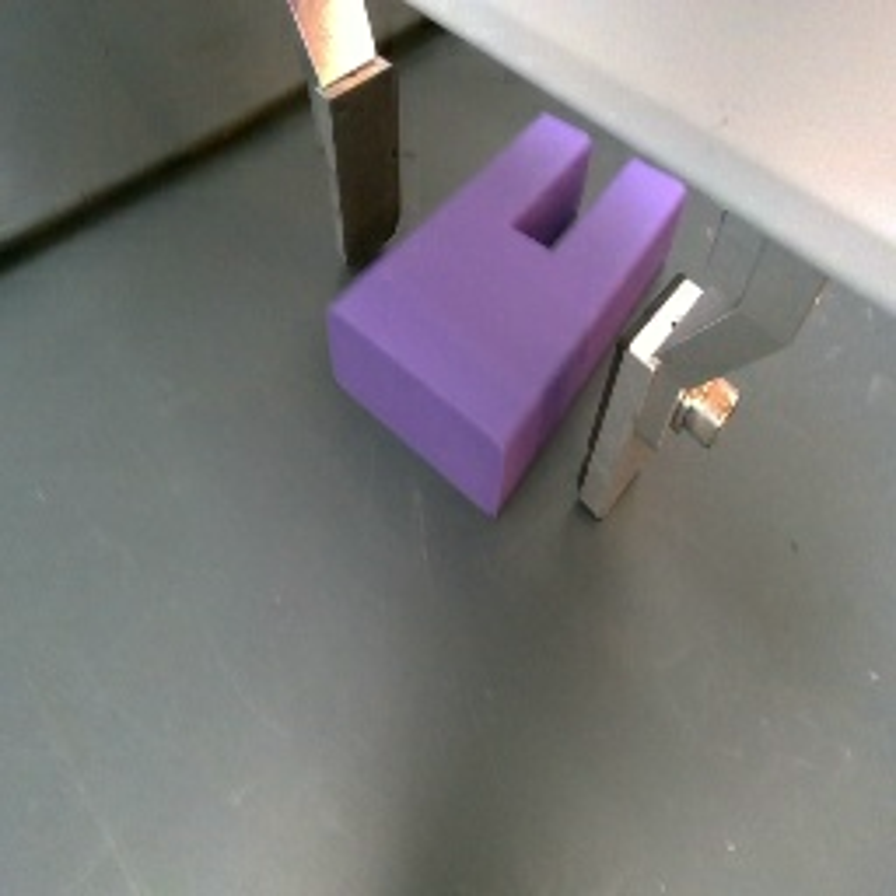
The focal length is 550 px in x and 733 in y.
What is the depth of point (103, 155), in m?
0.173
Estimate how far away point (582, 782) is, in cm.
10.1
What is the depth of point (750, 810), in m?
0.099
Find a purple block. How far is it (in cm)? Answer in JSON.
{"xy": [470, 341], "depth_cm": 12.8}
